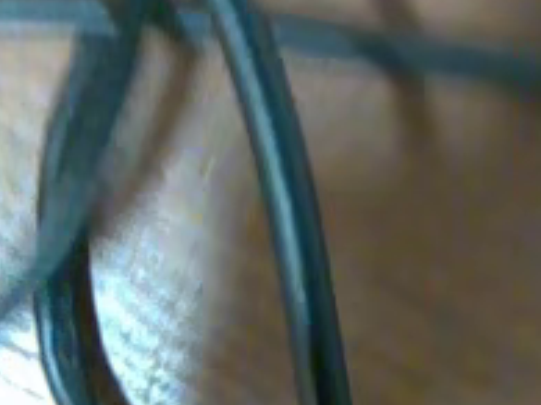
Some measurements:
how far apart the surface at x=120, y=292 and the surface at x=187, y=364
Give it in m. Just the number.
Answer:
0.012
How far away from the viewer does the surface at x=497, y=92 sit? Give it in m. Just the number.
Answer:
0.107
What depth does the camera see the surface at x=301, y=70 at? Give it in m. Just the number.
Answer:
0.108
